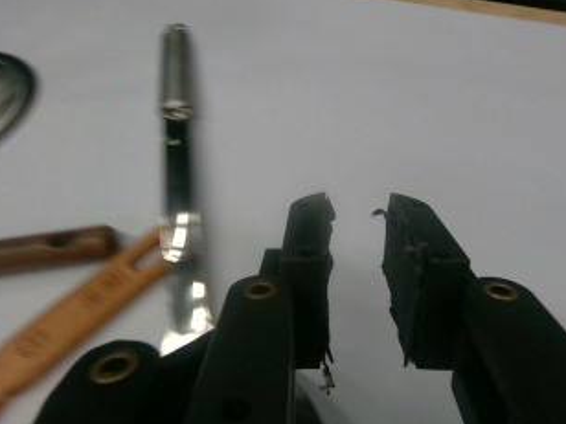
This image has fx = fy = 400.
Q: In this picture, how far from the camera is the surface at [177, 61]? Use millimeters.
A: 300 millimeters
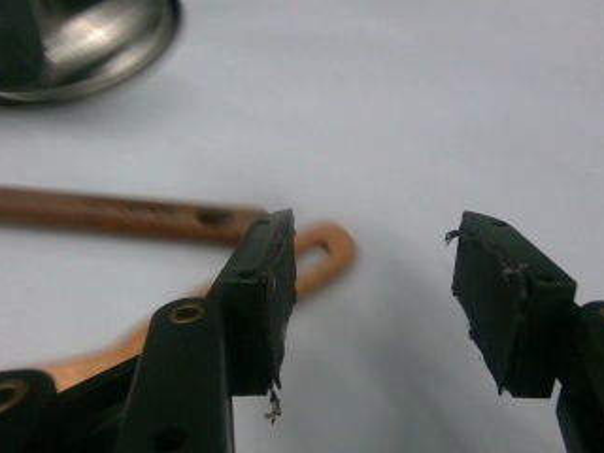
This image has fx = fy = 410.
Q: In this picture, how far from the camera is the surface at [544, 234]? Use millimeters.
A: 177 millimeters
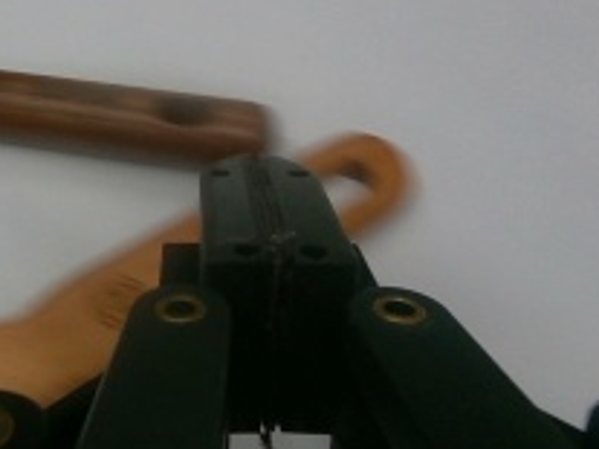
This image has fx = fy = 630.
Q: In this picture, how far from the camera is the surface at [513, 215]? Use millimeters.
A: 168 millimeters
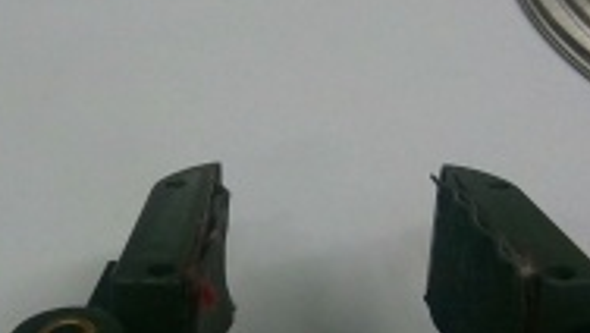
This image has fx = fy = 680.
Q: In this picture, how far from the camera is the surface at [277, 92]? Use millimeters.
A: 164 millimeters
